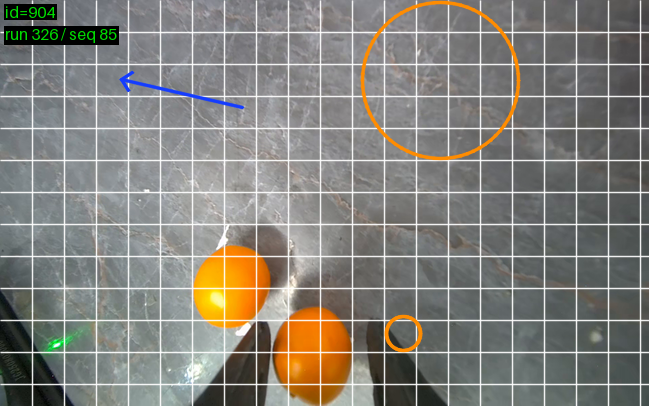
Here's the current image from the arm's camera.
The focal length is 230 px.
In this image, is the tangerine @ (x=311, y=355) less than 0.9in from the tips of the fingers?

Yep.

